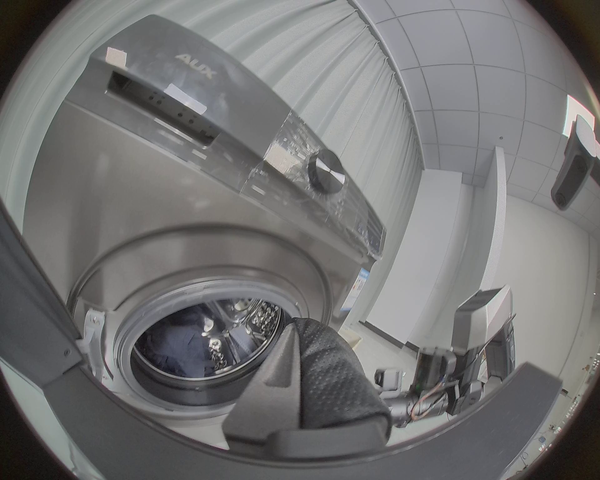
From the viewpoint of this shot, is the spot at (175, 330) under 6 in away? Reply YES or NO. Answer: NO.
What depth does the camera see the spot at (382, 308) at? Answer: 215.8 cm.
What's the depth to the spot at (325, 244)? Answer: 24.7 cm.
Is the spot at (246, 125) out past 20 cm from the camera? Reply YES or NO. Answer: NO.
